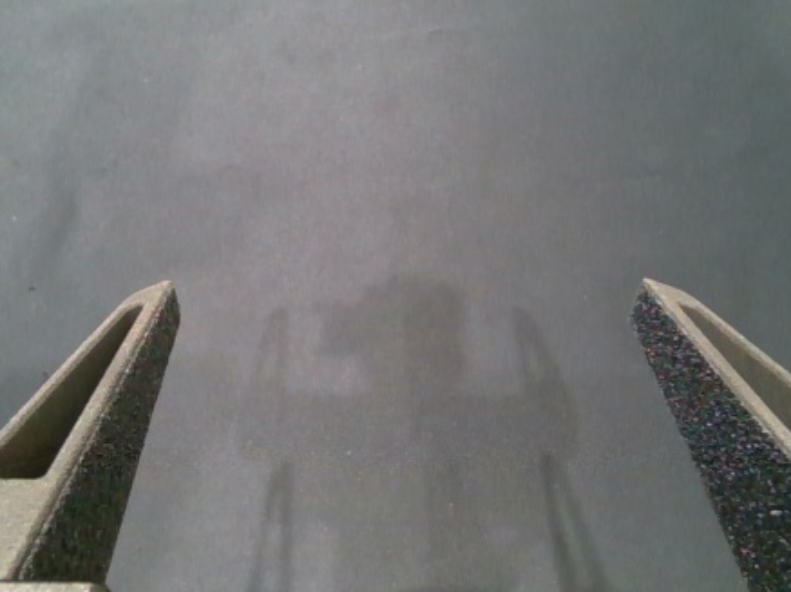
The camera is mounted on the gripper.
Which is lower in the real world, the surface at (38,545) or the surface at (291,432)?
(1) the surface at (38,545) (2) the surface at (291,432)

2

